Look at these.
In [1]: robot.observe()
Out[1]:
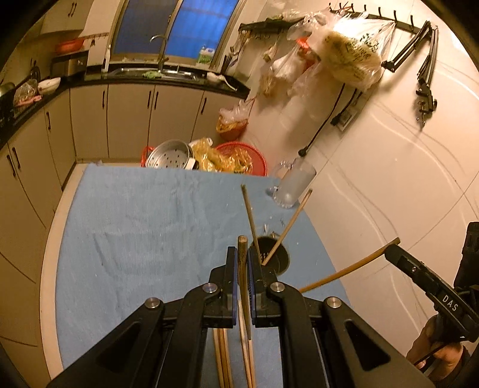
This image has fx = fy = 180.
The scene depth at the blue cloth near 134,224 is 35.3 cm.
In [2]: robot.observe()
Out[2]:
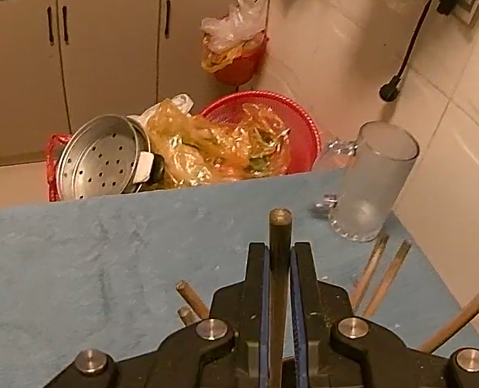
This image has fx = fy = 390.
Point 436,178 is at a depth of 60.2 cm.
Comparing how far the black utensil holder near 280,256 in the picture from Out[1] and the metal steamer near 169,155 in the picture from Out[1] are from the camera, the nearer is the black utensil holder.
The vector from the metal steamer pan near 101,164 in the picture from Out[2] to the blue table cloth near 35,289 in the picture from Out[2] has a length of 48.7 cm.
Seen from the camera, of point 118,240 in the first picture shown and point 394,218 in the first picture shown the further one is point 394,218 in the first picture shown.
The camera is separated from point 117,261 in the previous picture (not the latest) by 28.6 cm.
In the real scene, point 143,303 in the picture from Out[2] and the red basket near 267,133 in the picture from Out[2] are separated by 62.9 cm, point to point.
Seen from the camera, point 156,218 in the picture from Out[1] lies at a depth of 38.5 cm.
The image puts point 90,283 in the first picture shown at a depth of 22.9 cm.
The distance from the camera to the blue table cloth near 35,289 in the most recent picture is 38.6 cm.
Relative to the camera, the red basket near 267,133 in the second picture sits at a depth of 94.3 cm.
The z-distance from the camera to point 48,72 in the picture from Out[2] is 123.9 cm.
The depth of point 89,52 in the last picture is 123.6 cm.
